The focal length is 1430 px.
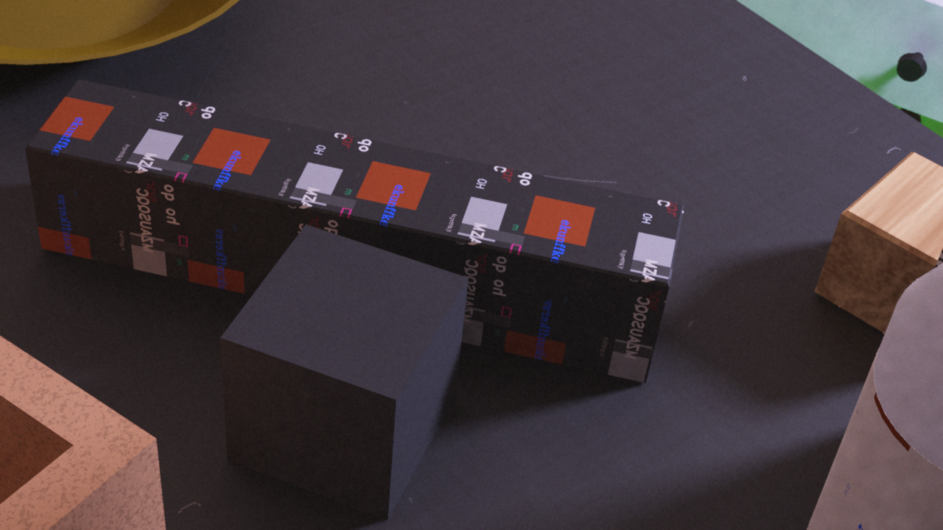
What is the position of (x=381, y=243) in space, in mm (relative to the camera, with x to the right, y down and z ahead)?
(-28, -7, 439)

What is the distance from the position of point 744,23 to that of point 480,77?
0.126 metres

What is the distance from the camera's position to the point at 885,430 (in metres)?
0.323

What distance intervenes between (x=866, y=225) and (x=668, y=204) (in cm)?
6.7

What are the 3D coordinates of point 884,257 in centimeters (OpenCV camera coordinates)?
(13.4, -0.2, 46.3)

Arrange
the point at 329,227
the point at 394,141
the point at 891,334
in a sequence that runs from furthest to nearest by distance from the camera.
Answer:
1. the point at 394,141
2. the point at 329,227
3. the point at 891,334

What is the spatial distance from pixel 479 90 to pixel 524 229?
139 millimetres

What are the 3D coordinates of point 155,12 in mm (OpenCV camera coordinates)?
(-128, -102, 577)

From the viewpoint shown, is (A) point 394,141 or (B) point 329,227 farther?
(A) point 394,141

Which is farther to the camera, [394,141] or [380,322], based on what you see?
[394,141]

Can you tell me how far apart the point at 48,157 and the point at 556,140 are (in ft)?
0.627

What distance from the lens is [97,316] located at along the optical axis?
0.456m

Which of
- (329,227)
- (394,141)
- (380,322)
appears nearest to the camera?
(380,322)

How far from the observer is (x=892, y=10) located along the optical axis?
4.387 feet

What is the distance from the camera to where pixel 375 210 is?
17.23 inches

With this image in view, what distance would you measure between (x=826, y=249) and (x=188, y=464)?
237 mm

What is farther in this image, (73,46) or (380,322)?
(73,46)

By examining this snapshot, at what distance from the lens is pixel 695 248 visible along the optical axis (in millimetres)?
504

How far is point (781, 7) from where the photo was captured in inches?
54.95

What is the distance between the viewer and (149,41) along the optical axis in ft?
1.731

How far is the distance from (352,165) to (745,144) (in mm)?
174

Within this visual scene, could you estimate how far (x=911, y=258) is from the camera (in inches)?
17.93

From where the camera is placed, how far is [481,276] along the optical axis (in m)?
0.439
